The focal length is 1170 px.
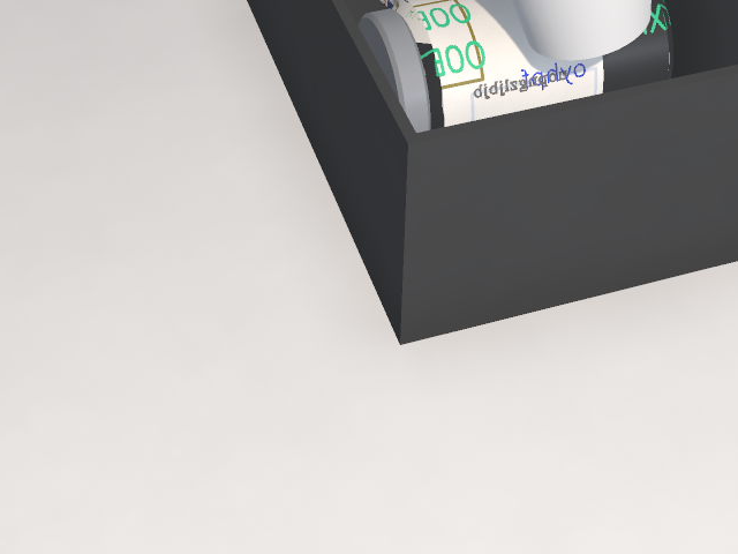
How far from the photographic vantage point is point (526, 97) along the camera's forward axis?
1.850 feet

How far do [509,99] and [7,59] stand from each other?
30.3 centimetres

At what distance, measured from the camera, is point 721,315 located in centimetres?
54.4

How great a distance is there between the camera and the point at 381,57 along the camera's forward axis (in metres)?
0.56

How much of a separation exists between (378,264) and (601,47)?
13.8cm

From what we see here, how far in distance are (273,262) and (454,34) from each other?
13.9 centimetres

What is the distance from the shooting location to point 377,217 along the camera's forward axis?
517mm

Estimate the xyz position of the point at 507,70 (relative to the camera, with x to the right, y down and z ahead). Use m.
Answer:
(0.066, -0.098, 0.556)

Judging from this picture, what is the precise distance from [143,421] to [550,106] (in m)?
0.22

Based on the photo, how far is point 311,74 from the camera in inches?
22.90

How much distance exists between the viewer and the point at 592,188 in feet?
1.63

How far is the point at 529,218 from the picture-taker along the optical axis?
19.55 inches

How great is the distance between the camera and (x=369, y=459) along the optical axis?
489 mm

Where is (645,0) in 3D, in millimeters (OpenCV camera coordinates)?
(122, -122, 517)

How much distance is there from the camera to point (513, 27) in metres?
0.56

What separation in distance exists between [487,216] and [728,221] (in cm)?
12.9

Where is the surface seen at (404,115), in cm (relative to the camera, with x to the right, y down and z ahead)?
(1.4, -6.3, 45.4)
